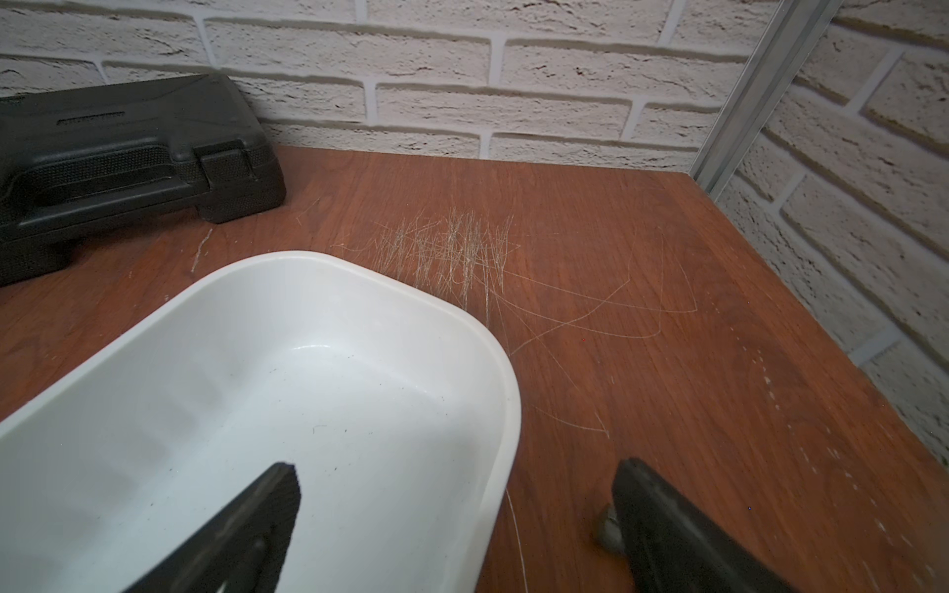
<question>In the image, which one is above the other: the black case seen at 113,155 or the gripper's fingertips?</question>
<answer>The black case seen at 113,155.</answer>
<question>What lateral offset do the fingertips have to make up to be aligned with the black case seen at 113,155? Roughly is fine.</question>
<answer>Left by 26 cm.</answer>
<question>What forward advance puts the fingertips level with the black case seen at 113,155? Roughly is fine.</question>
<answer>20 cm.</answer>
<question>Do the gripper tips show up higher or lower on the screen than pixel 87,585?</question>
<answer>Higher.</answer>
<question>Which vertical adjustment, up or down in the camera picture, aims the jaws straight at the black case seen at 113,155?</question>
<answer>Up.</answer>
